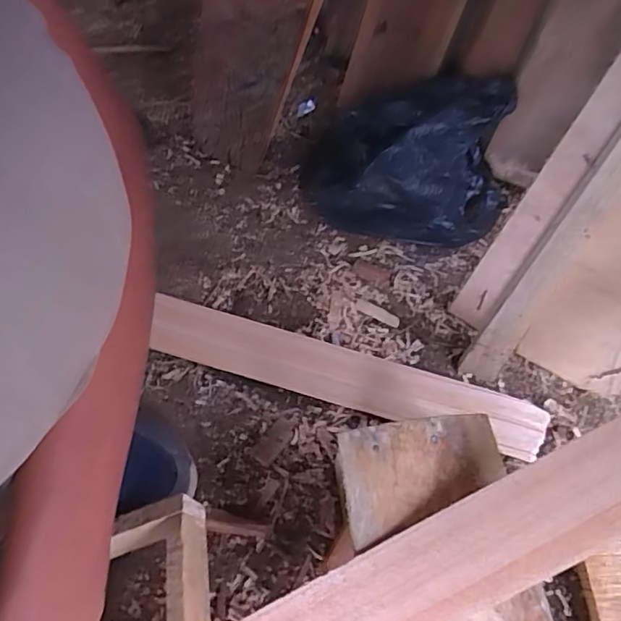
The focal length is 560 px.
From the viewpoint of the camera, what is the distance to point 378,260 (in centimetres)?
60.3

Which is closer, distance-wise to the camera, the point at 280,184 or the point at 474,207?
the point at 474,207

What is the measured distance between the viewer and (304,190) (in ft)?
2.126

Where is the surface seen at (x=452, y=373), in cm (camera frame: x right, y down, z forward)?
(14.0, 6.2, 55.2)

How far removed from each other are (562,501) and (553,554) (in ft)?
0.101

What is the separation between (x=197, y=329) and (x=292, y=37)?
30.5 cm

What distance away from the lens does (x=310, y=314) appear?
1.891 feet

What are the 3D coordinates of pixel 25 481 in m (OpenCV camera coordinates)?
(-0.133, 0.080, 0.262)

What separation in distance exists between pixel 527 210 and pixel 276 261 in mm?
256

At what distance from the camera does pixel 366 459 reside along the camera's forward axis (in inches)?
15.58

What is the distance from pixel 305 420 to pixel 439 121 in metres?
0.327

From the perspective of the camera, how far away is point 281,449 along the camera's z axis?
20.07 inches

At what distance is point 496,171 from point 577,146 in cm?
18.8

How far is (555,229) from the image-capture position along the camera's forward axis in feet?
1.533

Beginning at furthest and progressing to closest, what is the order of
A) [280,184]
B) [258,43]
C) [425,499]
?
1. [280,184]
2. [258,43]
3. [425,499]

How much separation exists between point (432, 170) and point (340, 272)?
14.1 centimetres

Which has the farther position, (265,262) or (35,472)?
(265,262)

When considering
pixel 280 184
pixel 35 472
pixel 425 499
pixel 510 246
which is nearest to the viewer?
pixel 35 472

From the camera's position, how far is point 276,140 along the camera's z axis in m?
0.706

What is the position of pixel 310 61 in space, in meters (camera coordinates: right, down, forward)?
(0.000, -0.332, 0.749)

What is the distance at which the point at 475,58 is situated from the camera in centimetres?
62.1

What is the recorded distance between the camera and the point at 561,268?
48.9cm
